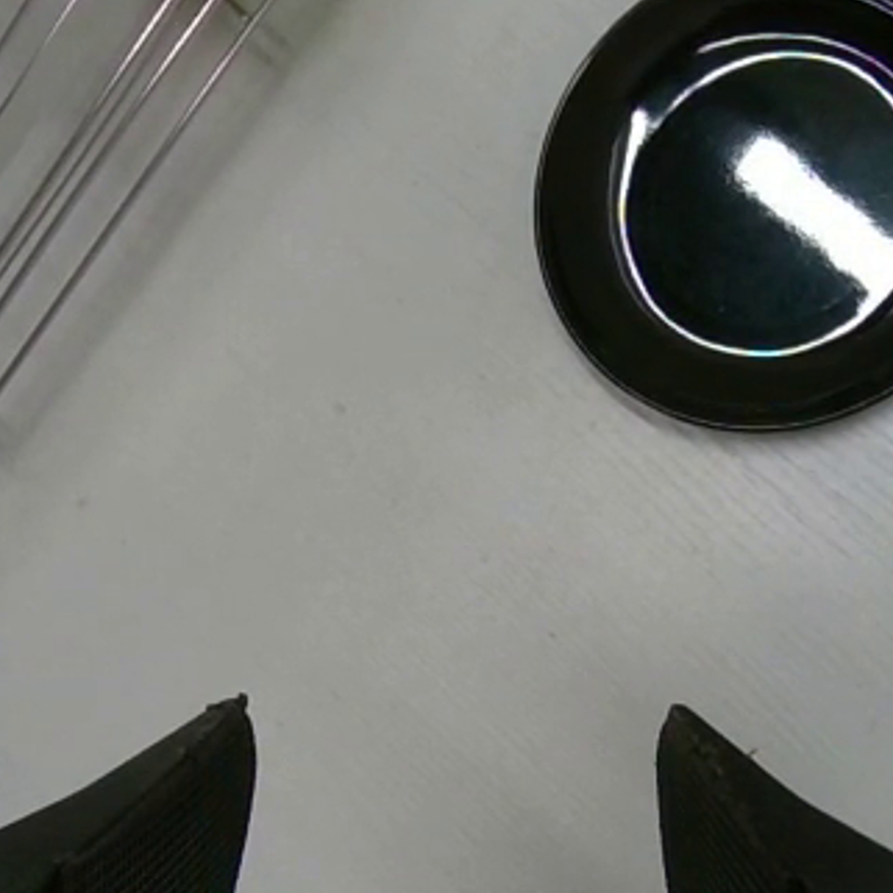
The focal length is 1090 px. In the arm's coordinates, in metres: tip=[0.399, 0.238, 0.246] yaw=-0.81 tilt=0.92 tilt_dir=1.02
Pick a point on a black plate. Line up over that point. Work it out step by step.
Black plate: at (785, 159)
Spot straight below the gripper: (698, 648)
Offset right in the picture ≈ 0.029 m
Offset up in the picture ≈ 0.158 m
Picture right, in the arm's axes = (cos(yaw), sin(yaw)) = (cos(-0.81), sin(-0.81)) = (0.689, -0.724)
Picture up, in the arm's axes = (-sin(yaw), cos(yaw)) = (0.724, 0.689)
Move = offset right × picture right + offset up × picture up = 0.029 × (0.689, -0.724) + 0.158 × (0.724, 0.689) = (0.134, 0.088) m
New position = tip + move = (0.399, 0.238) + (0.134, 0.088) = (0.533, 0.326) m
Length of the move = √(0.134² + 0.088²) = 0.160 m
Lined up to begin with (within 0.02 m)? 0.160 ≥ 0.02, so no
